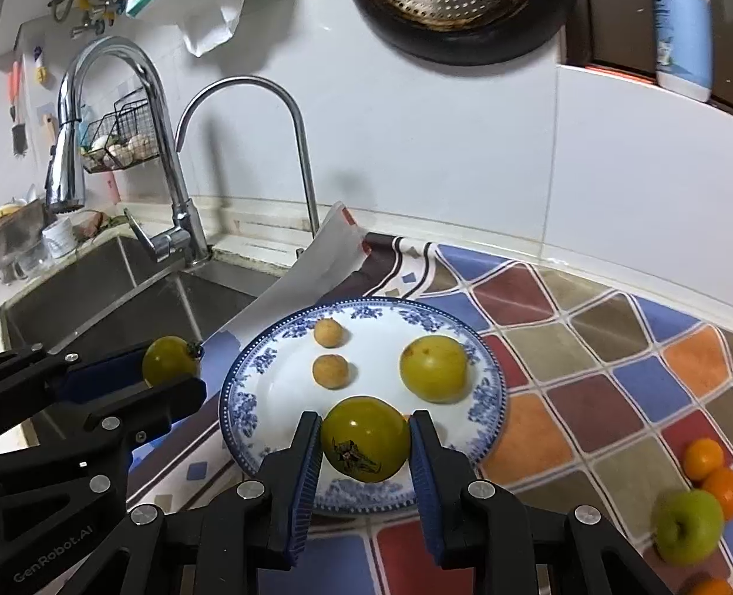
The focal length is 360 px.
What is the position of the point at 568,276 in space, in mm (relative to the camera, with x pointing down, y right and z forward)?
(-24, 200, 321)

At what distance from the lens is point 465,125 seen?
1.068ft

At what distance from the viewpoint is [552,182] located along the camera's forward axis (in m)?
0.307

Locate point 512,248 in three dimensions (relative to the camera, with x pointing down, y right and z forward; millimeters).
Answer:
(-54, 156, 366)

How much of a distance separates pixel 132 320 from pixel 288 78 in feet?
1.275

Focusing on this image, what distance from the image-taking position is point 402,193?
408 mm

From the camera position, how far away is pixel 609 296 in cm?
29.6

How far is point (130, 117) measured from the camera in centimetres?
61.8

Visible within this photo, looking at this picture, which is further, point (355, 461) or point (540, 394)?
point (540, 394)

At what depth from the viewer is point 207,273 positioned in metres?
0.515

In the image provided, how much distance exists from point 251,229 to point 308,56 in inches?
11.58

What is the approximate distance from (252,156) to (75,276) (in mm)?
505

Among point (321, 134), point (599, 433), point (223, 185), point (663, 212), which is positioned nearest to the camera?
point (599, 433)

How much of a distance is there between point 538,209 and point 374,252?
7.79 inches

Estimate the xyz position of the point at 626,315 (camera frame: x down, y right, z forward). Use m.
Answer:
(0.013, 0.253, 0.286)

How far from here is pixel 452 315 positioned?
0.350 m

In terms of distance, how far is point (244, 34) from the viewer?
0.384 meters

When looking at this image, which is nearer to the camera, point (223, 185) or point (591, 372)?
point (591, 372)

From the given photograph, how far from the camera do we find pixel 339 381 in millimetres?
271

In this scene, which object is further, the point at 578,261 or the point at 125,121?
the point at 125,121

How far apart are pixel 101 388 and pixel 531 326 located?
1.128ft

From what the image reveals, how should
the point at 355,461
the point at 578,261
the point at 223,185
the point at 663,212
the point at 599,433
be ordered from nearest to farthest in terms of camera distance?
the point at 355,461
the point at 599,433
the point at 663,212
the point at 578,261
the point at 223,185

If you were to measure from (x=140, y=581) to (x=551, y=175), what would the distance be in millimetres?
384
